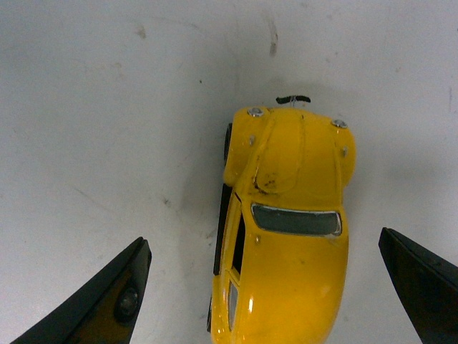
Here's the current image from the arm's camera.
<question>How far is the toy near (280,266) from me, looking through this camera (centimeters)?</question>
<answer>8.2 centimeters.</answer>
<question>My fingers vs the toy near (280,266): how far apart, left to right (centimeters)?</question>
<answer>Right 0.7 centimeters.</answer>
